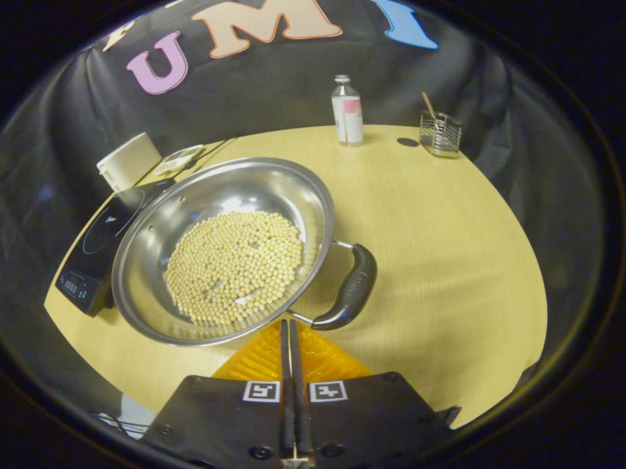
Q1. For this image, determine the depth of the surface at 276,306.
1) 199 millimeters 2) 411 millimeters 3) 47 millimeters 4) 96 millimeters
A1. 1

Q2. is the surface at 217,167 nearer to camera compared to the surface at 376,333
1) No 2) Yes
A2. 1

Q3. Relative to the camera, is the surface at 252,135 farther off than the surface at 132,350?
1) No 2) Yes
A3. 2

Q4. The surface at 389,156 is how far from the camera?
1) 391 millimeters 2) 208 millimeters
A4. 1

